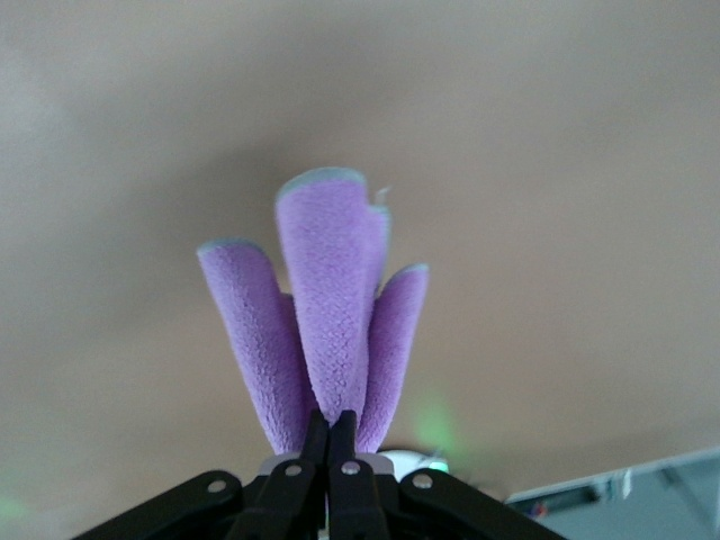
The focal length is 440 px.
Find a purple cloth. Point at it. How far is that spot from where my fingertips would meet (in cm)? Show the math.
Where the fingertips would meet: at (334, 430), depth ≈ 16.4 cm
Purple cloth: at (345, 348), depth ≈ 15.9 cm
Ahead = object depth - fingertip depth = 15.9 - 16.4 = -0.5 cm
Right of the fingertips ≈ 0.5 cm
Down from the fingertips ≈ -3.2 cm
Total distance = sqrt(ahead^2 + right^2 + down^2) = sqrt((-0.5)^2 + 0.5^2 + (-3.2)^2) = 3.3 cm
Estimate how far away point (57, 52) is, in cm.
37.3
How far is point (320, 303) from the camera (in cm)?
16.1
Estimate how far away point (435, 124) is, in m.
0.419
